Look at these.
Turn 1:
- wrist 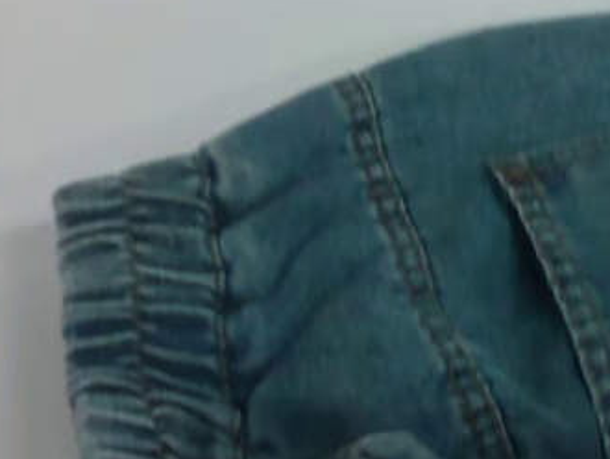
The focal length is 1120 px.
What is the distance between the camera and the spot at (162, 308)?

about 12.0 in

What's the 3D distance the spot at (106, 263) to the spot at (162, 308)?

about 0.8 in

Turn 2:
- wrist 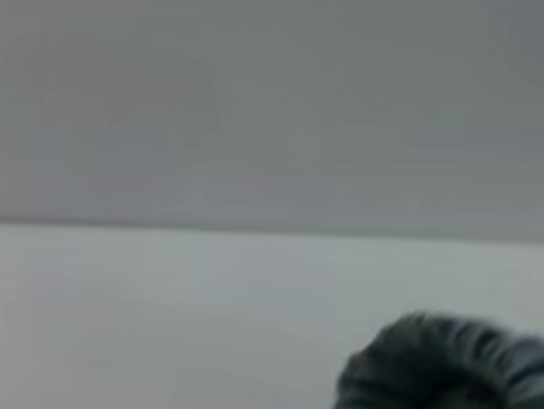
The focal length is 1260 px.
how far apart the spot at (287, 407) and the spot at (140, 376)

about 1.5 in

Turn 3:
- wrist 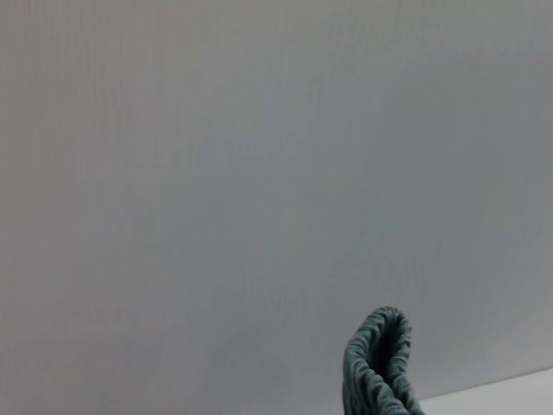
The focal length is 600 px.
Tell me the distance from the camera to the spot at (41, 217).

about 13.6 in

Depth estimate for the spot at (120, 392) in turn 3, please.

about 16.8 in

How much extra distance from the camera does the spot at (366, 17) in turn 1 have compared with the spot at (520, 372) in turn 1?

about 3.0 in

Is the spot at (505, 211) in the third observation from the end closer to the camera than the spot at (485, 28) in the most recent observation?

yes

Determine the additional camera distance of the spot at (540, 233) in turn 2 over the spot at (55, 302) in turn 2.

about 2.4 in

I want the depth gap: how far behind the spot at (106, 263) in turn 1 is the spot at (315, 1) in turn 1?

about 2.9 in

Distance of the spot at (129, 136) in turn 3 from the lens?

about 13.5 in

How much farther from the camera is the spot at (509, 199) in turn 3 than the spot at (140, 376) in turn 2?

6.6 in

